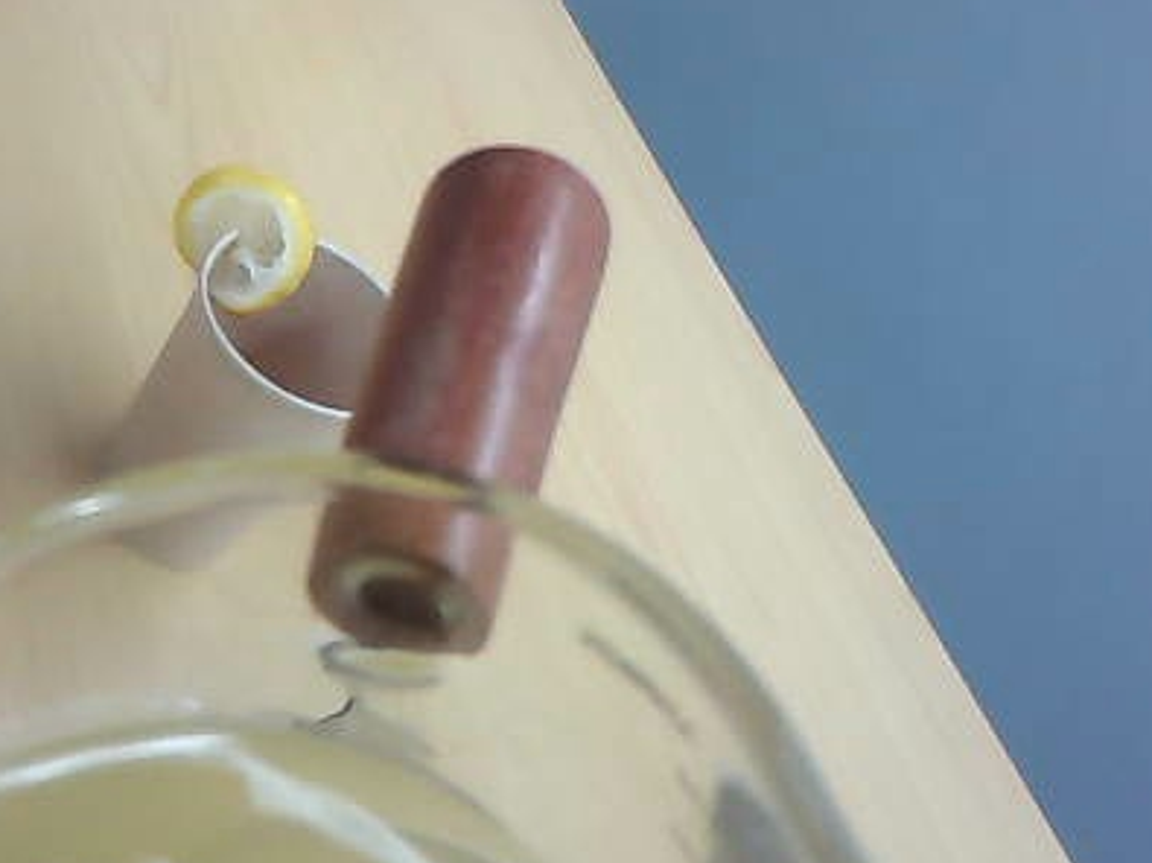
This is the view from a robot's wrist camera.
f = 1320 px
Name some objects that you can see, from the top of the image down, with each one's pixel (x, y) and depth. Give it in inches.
- lemon slice: [269, 255], 15.6 in
- white cup: [287, 374], 17.2 in

